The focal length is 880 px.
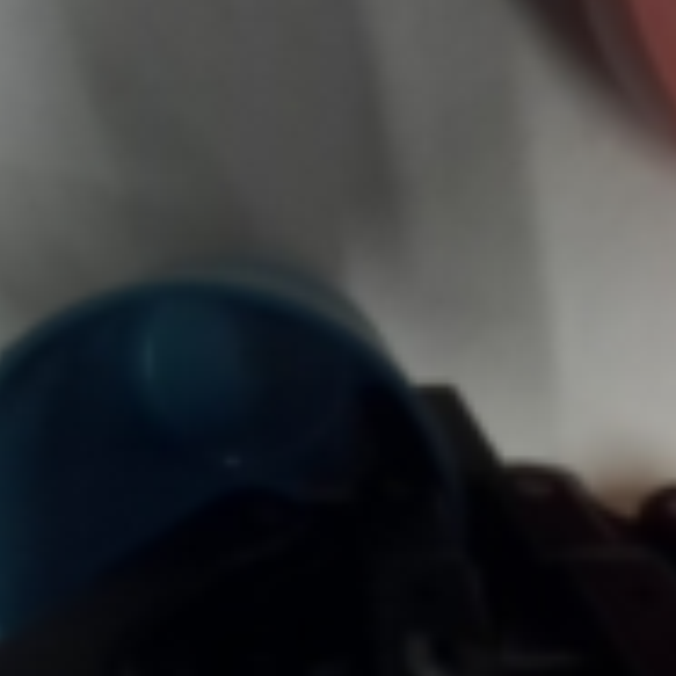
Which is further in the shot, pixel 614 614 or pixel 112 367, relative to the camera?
pixel 112 367

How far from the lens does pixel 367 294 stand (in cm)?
22.3

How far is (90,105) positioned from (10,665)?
0.477ft

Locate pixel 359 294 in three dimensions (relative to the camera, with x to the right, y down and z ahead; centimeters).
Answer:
(0.5, -1.1, 22.3)

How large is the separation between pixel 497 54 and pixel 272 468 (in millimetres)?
112

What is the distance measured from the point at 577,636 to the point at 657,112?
0.355 feet

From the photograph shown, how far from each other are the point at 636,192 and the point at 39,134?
5.79 inches

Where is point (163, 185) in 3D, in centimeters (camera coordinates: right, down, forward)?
(-4.2, -3.7, 20.8)

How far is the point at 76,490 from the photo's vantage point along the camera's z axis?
169 millimetres

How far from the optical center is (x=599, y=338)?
0.235 m

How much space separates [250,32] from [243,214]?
4.3cm

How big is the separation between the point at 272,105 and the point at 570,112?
7.3 cm

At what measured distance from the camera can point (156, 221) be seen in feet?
0.690

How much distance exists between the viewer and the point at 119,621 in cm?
9.6

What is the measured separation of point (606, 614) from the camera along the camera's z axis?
0.301 feet

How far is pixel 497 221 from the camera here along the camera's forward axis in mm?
223

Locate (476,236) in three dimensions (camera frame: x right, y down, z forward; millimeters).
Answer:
(34, -26, 223)

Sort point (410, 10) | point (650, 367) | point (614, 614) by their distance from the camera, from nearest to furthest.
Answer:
point (614, 614) < point (410, 10) < point (650, 367)

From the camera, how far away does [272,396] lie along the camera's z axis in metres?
0.200

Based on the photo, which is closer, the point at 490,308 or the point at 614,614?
the point at 614,614

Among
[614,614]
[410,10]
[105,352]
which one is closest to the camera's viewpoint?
[614,614]

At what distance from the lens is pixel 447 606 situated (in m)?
0.091
